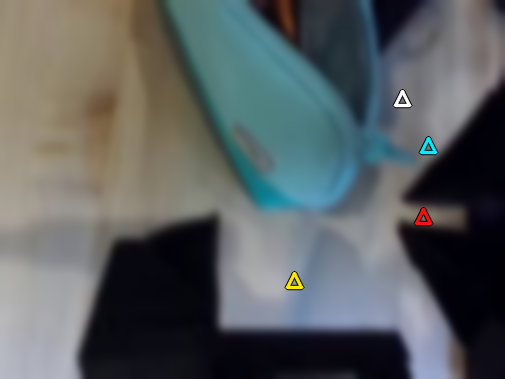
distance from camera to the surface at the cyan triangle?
34.0 centimeters
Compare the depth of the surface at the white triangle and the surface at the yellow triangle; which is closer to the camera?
the surface at the yellow triangle
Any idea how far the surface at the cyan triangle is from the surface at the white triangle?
4.5 centimeters
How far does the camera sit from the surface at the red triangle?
32.9 centimeters
